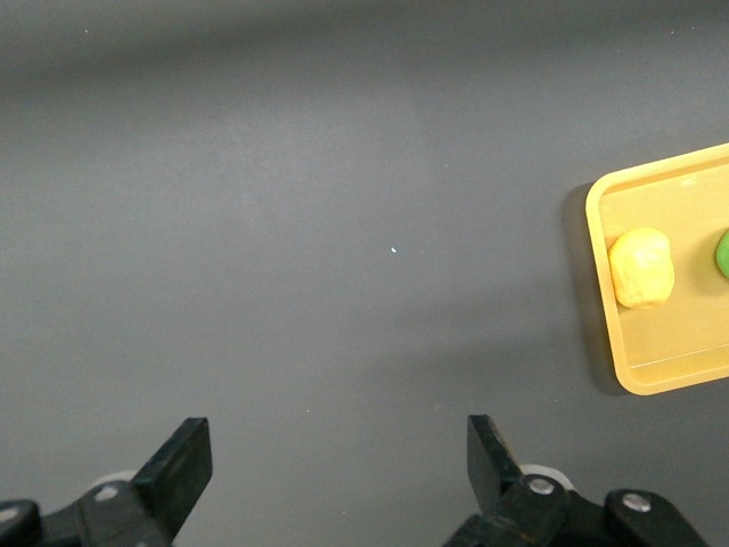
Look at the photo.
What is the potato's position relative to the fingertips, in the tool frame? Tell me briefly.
30.5 cm right, 4.6 cm up and 31.5 cm forward from the fingertips.
